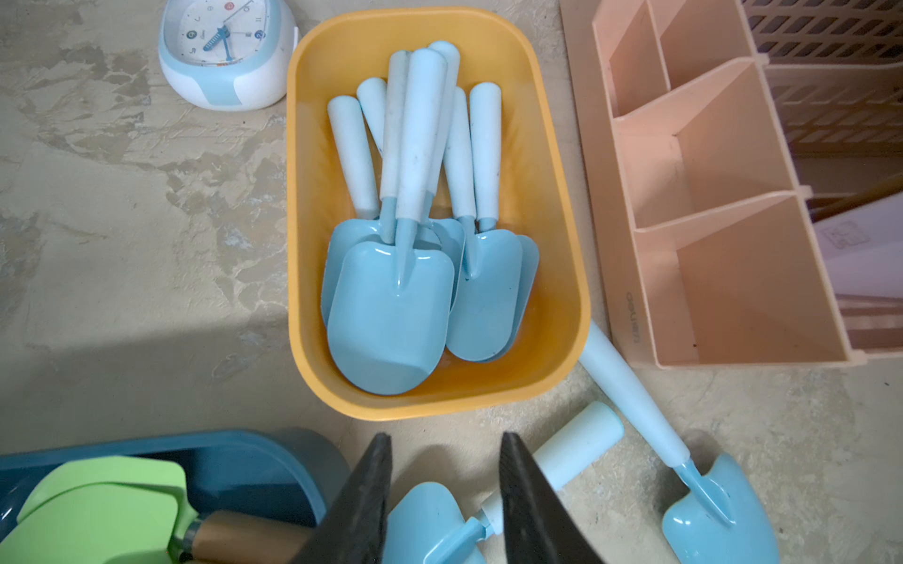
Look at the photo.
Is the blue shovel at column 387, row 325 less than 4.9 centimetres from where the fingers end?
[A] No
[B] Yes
[A]
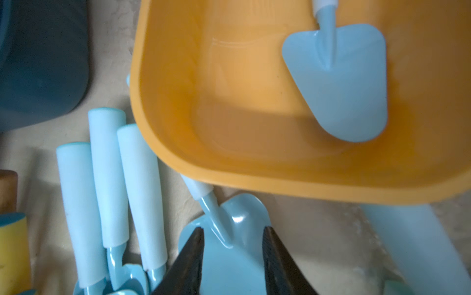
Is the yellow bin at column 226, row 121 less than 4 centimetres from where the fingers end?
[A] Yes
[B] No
[B]
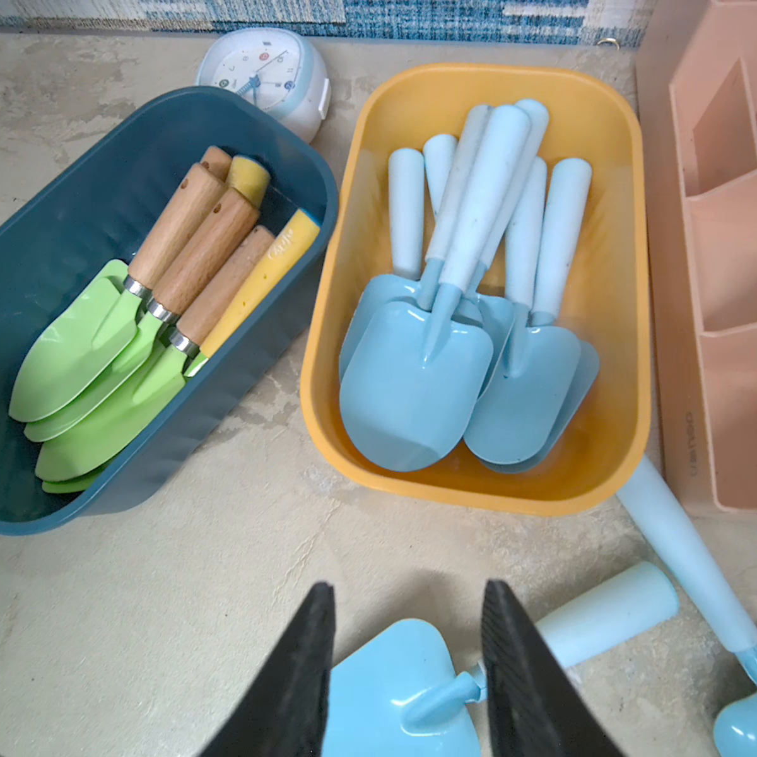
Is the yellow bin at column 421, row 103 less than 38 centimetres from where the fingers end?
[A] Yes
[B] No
[A]
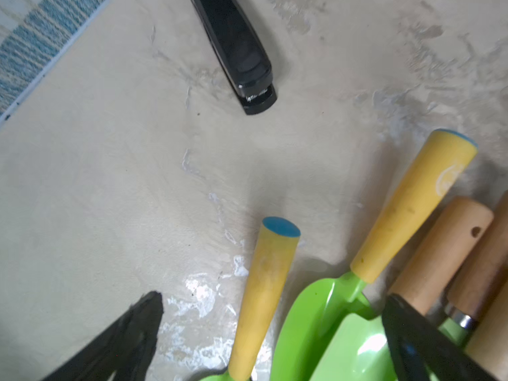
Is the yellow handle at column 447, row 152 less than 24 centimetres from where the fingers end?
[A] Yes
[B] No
[A]
